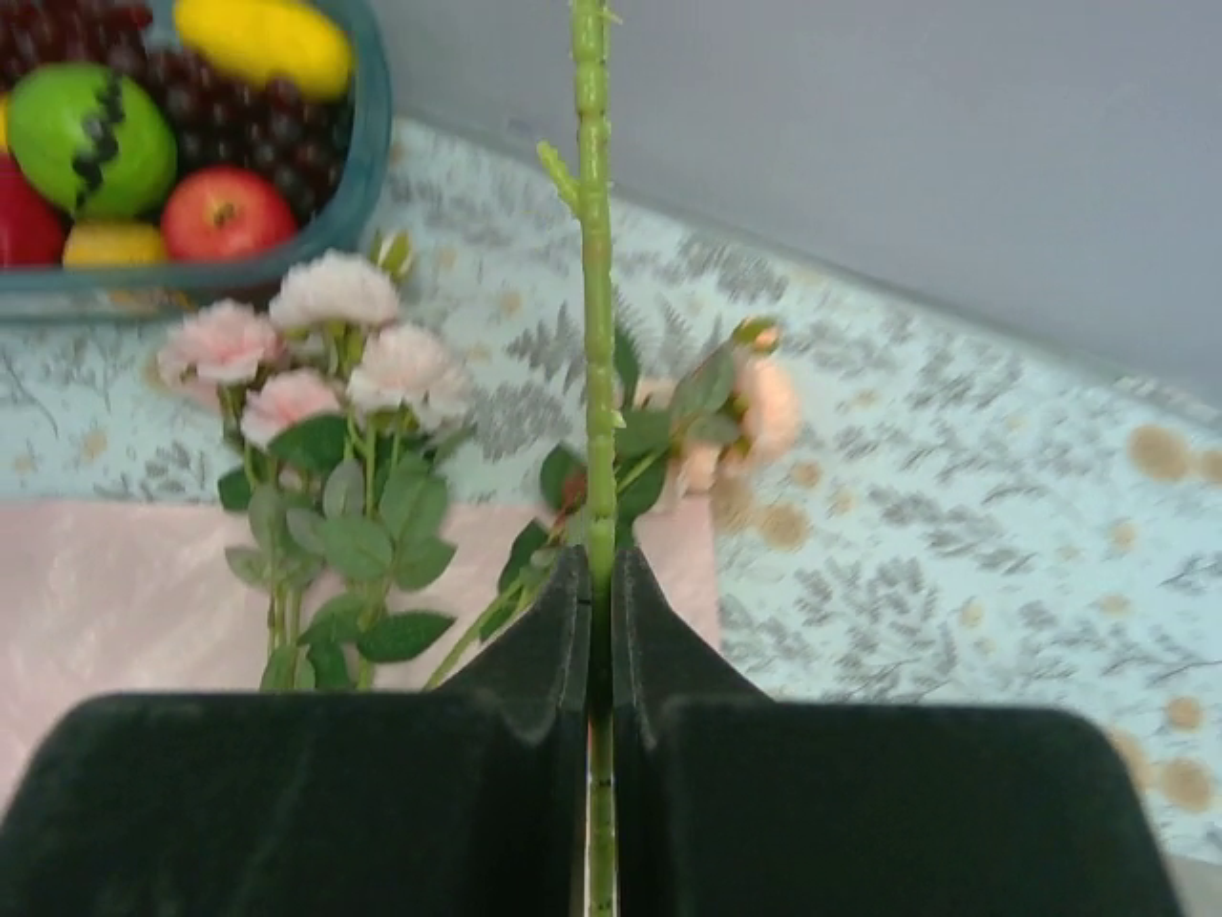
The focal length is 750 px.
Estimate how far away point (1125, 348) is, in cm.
49.3
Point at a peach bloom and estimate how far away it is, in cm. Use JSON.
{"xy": [294, 396], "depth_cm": 41.4}
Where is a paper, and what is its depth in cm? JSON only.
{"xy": [125, 600], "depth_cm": 42.4}
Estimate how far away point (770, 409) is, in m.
0.40
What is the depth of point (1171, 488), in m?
0.47
